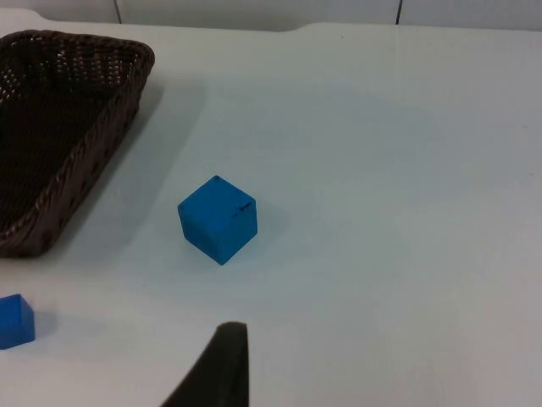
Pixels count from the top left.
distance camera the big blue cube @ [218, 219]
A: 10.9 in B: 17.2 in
B
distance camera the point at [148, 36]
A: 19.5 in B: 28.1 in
B
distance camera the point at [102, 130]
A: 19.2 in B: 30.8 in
A
